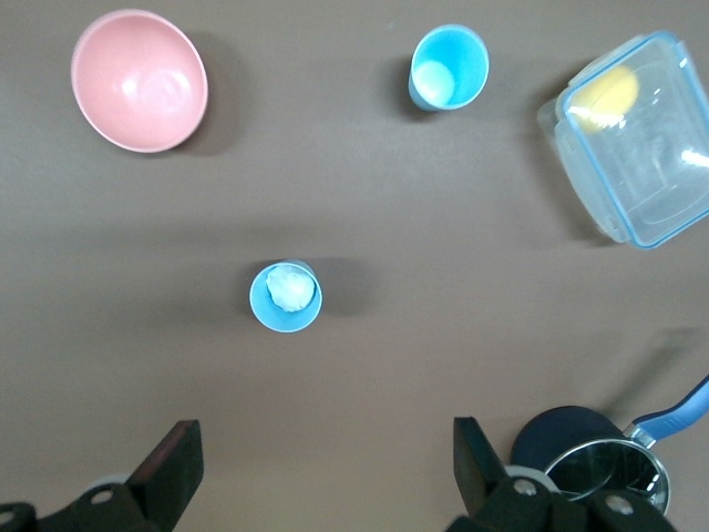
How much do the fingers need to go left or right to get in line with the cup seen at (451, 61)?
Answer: Right: 4.7 inches.
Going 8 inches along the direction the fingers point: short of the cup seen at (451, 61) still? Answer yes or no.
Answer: Yes.
